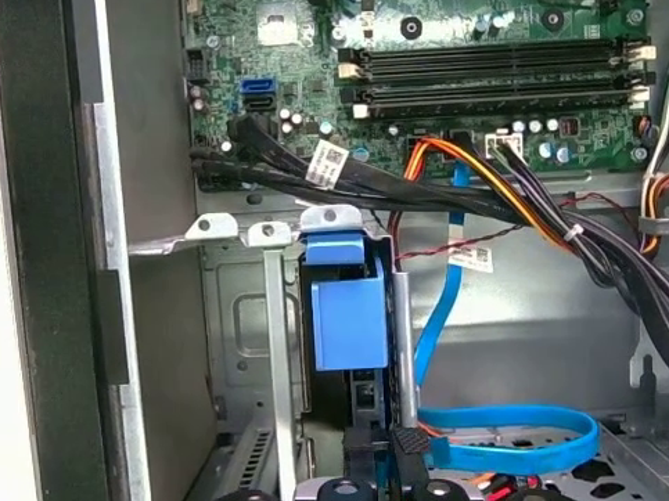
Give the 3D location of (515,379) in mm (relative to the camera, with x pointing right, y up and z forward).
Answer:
(107, -76, 322)

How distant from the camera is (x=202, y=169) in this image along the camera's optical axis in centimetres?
26.6

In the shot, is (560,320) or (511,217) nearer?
(511,217)

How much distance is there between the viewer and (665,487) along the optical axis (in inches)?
9.41

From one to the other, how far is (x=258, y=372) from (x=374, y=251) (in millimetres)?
176

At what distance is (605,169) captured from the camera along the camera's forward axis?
297 mm

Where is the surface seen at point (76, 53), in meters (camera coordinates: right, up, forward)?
(-0.067, 0.052, 0.143)

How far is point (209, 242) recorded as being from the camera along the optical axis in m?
0.163

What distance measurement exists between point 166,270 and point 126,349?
0.104 m

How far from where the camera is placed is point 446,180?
27.6cm

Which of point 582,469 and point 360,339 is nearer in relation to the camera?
point 360,339

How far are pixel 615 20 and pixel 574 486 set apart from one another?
0.784ft

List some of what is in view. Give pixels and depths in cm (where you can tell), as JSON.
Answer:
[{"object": "disk", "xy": [348, 319], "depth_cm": 15.9}, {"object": "grey drive cage", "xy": [238, 319], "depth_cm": 31.8}, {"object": "blue flat cable", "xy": [517, 460]}]

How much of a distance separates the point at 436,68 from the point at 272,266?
0.566 ft

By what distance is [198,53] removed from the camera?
286 millimetres

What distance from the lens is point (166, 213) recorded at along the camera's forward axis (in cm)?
24.6

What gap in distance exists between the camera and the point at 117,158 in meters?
0.149

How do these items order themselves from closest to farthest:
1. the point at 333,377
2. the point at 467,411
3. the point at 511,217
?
the point at 333,377
the point at 467,411
the point at 511,217
